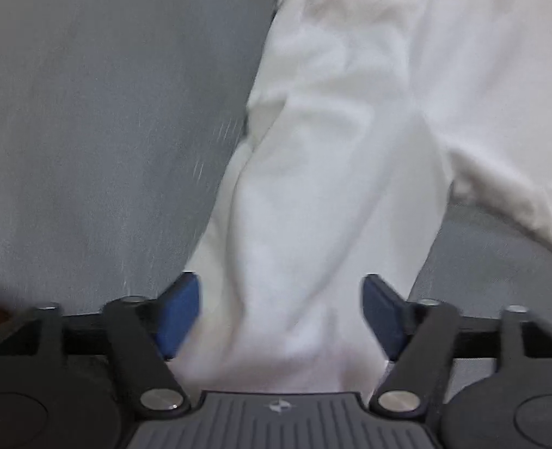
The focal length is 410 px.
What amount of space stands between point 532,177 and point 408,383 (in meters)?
0.299

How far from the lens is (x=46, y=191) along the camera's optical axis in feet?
0.816

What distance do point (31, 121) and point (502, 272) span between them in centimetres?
36.8

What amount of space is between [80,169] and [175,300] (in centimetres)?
18.4

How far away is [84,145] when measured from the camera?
0.261 metres

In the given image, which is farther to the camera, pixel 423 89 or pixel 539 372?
pixel 423 89

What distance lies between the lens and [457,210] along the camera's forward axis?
27.9 cm

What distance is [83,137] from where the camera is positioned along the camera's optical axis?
26.3 centimetres

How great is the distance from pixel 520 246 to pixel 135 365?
0.296 metres

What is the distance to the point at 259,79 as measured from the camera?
0.267m

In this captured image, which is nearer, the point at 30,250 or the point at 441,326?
the point at 441,326

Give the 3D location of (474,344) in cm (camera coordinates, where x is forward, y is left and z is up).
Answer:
(9.1, -4.9, -3.1)

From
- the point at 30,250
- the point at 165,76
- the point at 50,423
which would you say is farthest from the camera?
the point at 165,76

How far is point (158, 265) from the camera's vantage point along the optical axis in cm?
24.4

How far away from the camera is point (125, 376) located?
6.9cm

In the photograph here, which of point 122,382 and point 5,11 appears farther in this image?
point 5,11

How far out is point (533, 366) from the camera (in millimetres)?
66

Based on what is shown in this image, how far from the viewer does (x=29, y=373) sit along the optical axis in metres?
0.064

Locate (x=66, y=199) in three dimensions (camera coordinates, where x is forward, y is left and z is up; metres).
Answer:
(0.249, 0.140, 0.014)

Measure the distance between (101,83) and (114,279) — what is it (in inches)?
5.81

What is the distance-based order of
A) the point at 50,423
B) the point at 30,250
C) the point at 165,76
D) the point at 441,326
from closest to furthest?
the point at 50,423 → the point at 441,326 → the point at 30,250 → the point at 165,76

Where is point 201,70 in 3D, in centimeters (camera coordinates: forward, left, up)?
(28.7, 5.6, 11.4)

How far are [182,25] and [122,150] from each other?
11.8 cm
